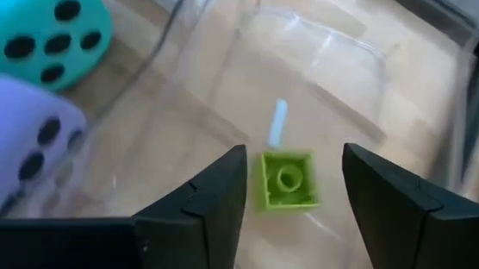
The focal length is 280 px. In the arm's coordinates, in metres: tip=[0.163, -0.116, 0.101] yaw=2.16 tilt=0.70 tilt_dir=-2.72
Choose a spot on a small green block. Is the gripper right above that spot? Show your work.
Small green block: pixel (289, 179)
Going straight down, the gripper lands at: (271, 182)
Offset right in the image ≈ 0.013 m
Offset up in the image ≈ 0.002 m
Image right, in the arm's axes = (cos(yaw), sin(yaw)) = (cos(2.16), sin(2.16)) = (-0.556, 0.831)
Image up, in the arm's axes = (-sin(yaw), cos(yaw)) = (-0.831, -0.556)
Move = offset right × image right + offset up × image up = 0.013 × (-0.556, 0.831) + 0.002 × (-0.831, -0.556) = (-0.009, 0.010) m
New position = tip + move = (0.163, -0.116) + (-0.009, 0.010) = (0.154, -0.106) m
Length of the move = √((-0.009)² + 0.010²) = 0.013 m
Lined up (within 0.02 m)? 0.013 < 0.02, so yes
